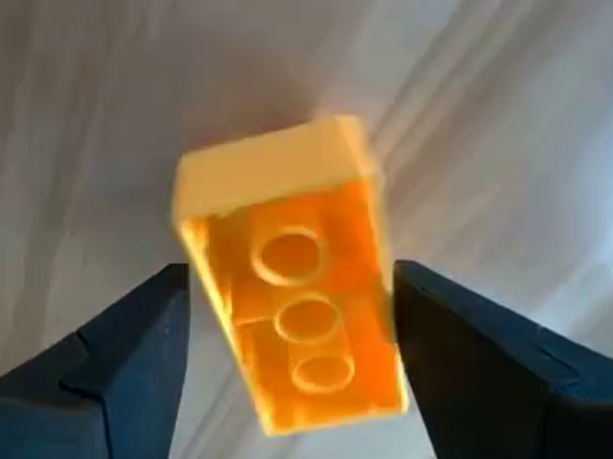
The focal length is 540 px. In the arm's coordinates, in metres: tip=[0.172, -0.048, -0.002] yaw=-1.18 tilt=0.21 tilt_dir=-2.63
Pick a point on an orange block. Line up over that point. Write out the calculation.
Orange block: at (295, 299)
Spot straight below the gripper: (294, 284)
Error right in the image ≈ -0.001 m
Error up in the image ≈ 0.007 m (measured in the arm's xy plane; from this camera angle, the point appears below the landing spot)
Image right, in the arm's axes = (cos(yaw), sin(yaw)) = (cos(-1.18), sin(-1.18)) = (0.381, -0.925)
Image up, in the arm's axes = (-sin(yaw), cos(yaw)) = (0.925, 0.381)
Move = error right × image right + error up × image up = -0.001 × (0.381, -0.925) + 0.007 × (0.925, 0.381) = (0.006, 0.004) m
Goal = tip + move = (0.172, -0.048) + (0.006, 0.004) = (0.178, -0.044) m
Distance to move = √(0.006² + 0.004²) = 0.007 m
Lined up to begin with (within 0.02 m)? 0.007 < 0.02, so yes
